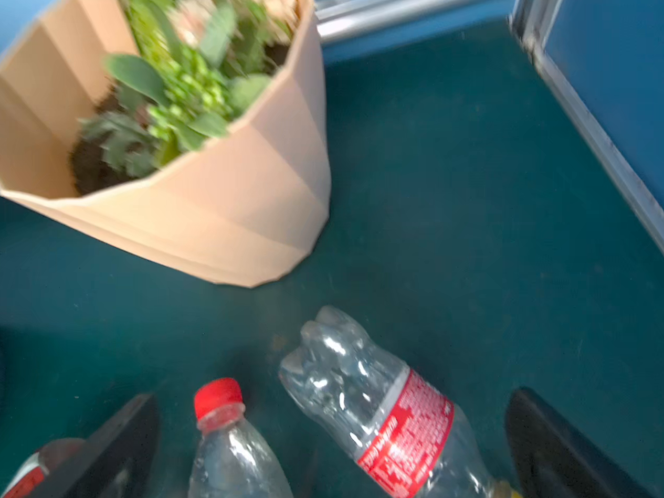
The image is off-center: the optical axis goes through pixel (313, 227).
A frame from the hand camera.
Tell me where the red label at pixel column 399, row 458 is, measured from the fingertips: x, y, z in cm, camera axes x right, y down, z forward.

(4.3, 7.2, 9.4)

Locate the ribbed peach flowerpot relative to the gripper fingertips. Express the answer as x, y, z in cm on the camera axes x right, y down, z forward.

(-4.8, -4.9, 9.5)

